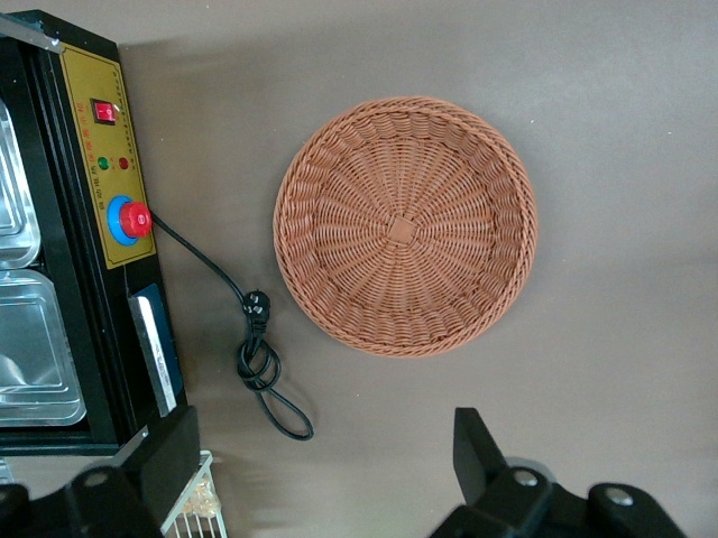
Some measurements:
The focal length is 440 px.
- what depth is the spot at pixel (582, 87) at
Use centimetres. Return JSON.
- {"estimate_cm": 47.9}
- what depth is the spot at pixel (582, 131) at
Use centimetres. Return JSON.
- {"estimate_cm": 49.0}
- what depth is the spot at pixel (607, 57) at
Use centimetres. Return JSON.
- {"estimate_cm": 47.0}
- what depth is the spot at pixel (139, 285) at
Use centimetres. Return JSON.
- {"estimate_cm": 52.0}
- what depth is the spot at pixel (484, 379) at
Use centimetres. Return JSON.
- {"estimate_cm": 57.5}
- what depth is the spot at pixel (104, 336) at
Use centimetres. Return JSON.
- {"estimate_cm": 47.1}
